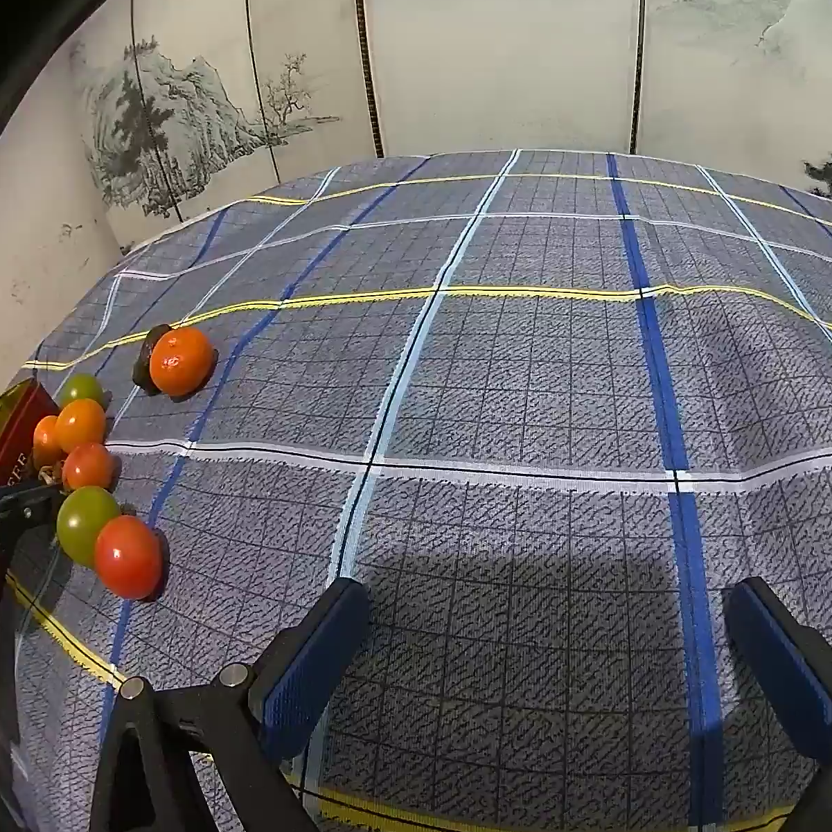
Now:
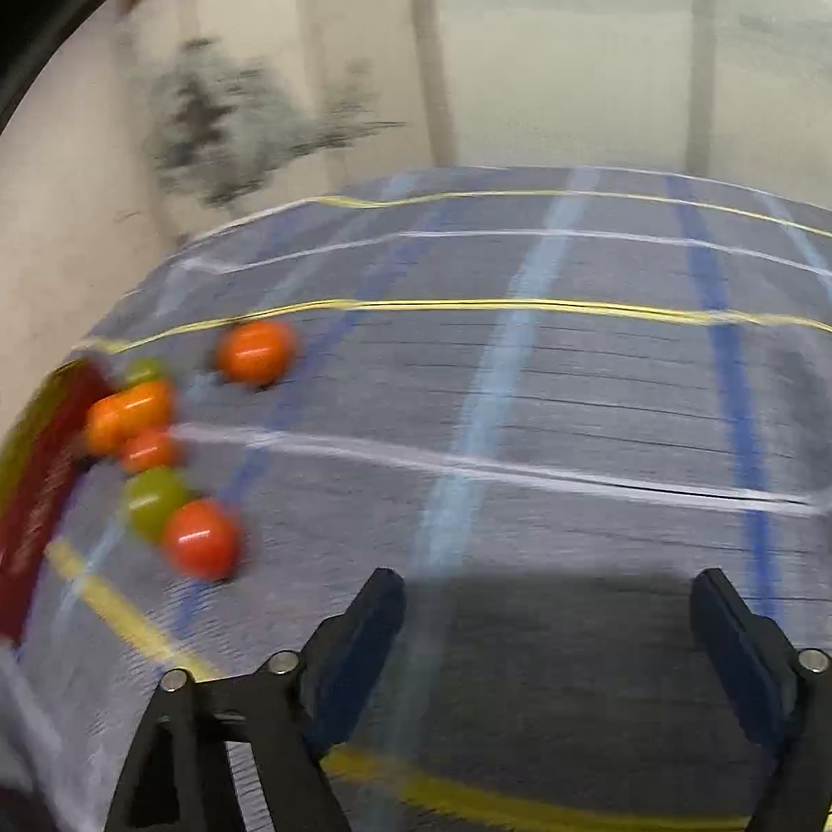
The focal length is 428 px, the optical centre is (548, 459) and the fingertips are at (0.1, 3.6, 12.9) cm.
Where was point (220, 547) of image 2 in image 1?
[147, 562]
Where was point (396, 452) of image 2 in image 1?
[313, 453]
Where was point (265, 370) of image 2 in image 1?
[189, 377]
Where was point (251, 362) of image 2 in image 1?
[175, 371]
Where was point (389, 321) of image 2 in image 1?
[311, 318]
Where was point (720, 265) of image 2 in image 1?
[647, 239]
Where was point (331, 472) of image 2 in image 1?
[249, 477]
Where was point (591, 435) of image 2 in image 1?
[509, 423]
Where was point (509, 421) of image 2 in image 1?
[426, 413]
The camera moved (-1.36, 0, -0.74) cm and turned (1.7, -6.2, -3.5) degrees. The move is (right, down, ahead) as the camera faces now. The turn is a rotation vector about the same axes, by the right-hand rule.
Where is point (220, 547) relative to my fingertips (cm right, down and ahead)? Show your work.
In image 1: (147, 562)
Lens distortion: too large to triangulate
Estimated depth ≈ 11.7 cm
Right of the camera ≈ -11.7 cm
Down from the camera ≈ 3.1 cm
From the fingertips = (right, down, depth) − fingertips = (-11.7, 3.1, 11.7) − (0.1, 3.6, 12.9) = (-11.8, -0.5, -1.2) cm
Between the fingers? no
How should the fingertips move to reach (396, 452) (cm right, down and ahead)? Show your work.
In image 1: (313, 453)
Lens distortion: too large to triangulate
Estimated depth ≈ 15.6 cm
Right of the camera ≈ -5.8 cm
Down from the camera ≈ -0.2 cm
From the fingertips = (right, down, depth) − fingertips = (-5.8, -0.2, 15.6) − (0.1, 3.6, 12.9) = (-5.9, -3.8, 2.7) cm
Between the fingers? no
